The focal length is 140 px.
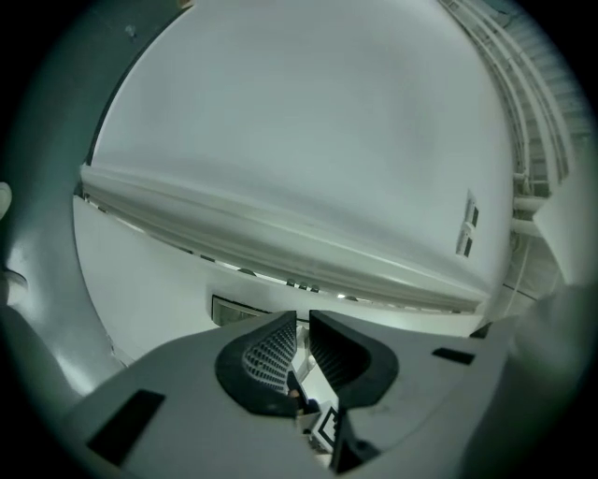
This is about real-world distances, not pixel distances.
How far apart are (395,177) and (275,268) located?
33.8 centimetres

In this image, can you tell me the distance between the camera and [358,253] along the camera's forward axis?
0.946 feet

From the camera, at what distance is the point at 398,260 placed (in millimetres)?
305

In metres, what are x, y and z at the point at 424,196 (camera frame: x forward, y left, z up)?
(0.288, -0.326, 0.115)

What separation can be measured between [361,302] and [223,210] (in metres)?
0.352

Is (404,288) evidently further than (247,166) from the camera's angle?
Yes

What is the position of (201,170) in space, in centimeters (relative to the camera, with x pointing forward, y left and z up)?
(24.0, 20.4, 14.6)

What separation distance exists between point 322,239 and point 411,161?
0.303 metres

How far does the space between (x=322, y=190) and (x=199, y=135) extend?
0.296 meters

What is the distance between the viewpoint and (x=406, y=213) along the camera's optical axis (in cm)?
29.2

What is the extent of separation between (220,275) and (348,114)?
0.432 m

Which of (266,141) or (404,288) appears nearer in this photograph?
(266,141)

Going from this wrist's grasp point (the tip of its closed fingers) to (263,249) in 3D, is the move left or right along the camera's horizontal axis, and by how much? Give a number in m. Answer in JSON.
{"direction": "left", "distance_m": 0.076}

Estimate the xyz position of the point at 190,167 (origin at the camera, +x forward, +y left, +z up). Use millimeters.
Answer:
(236, 233, 156)

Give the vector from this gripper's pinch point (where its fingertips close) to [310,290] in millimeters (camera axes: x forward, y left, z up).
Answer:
(169, -15, -48)

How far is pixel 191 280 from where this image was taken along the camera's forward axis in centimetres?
24.4

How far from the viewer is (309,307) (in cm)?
26.9

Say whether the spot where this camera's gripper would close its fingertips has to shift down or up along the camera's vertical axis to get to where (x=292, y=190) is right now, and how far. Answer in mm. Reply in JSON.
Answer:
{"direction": "up", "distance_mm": 151}

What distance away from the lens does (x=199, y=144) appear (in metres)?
0.229

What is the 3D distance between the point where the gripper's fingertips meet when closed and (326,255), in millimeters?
178

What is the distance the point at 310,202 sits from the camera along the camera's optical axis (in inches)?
10.66

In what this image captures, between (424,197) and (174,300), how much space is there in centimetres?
66.2

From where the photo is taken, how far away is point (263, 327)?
0.248ft

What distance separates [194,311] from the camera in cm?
25.2
